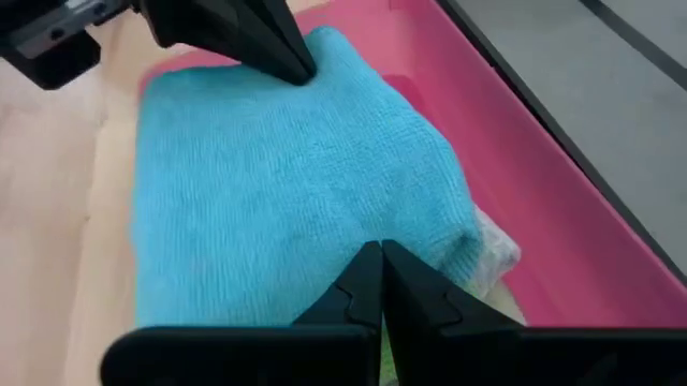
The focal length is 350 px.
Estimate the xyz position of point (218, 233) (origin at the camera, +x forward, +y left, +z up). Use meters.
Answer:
(0.128, 0.047, -0.014)

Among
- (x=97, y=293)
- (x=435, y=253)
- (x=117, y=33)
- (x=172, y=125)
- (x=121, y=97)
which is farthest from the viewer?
(x=117, y=33)

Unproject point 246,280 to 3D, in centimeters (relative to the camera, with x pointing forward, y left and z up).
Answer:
(11.7, 3.3, -2.9)

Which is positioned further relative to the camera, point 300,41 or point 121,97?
point 121,97

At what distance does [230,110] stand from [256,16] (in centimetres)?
4.5

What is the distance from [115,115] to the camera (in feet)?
1.01

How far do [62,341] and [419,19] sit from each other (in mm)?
299

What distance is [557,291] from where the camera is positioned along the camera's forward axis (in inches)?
6.58

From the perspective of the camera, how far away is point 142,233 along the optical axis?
0.13 meters

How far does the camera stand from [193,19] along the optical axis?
0.567ft

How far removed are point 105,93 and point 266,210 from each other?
297 mm

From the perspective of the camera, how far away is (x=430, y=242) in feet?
0.37

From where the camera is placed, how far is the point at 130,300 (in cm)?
21.3

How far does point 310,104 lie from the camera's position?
0.529ft

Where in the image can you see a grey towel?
[496,253]

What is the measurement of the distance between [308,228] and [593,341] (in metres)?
0.10

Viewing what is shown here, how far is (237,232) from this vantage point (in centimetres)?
12.7

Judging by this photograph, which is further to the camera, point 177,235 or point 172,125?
point 172,125
